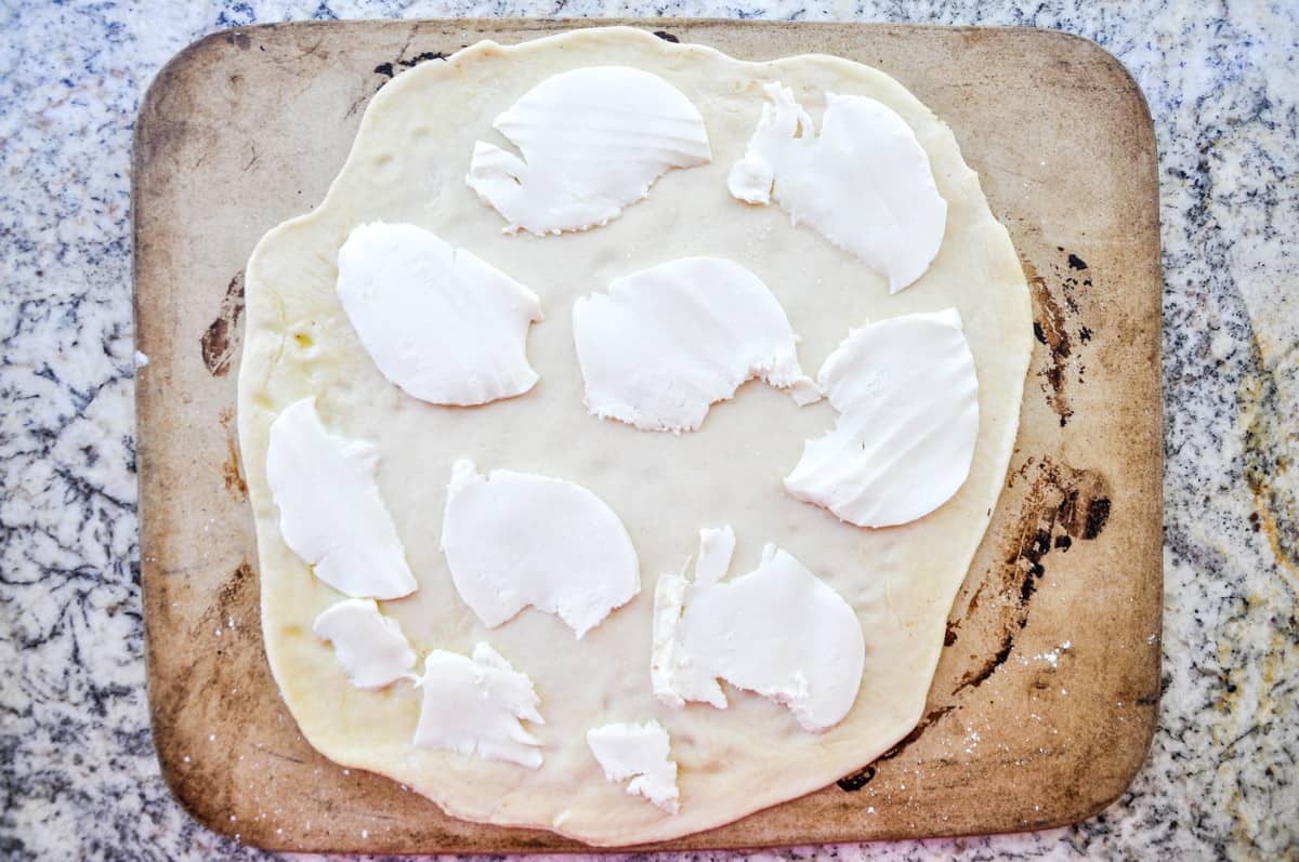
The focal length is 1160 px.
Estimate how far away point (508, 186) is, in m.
0.423
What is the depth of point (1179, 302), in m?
0.453
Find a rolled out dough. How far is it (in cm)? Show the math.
Pixel: (616, 458)
Endpoints: (609, 29), (622, 840)
Size in the image = √((622 - 609)² + (840 - 29)²) = 811 px
Real size ≈ 29.1 cm
Distance = focal length × real size / size in the image = 1160 × 29.1 / 811 = 41.6 cm
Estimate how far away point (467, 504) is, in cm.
40.6
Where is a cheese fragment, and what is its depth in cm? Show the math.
Pixel: (586, 147)
Endpoints: (476, 191), (695, 108)
Size in the image = √((695 - 476)² + (191 - 108)²) = 234 px
Real size ≈ 8.5 cm
Distance = focal length × real size / size in the image = 1160 × 8.5 / 234 = 42.1 cm
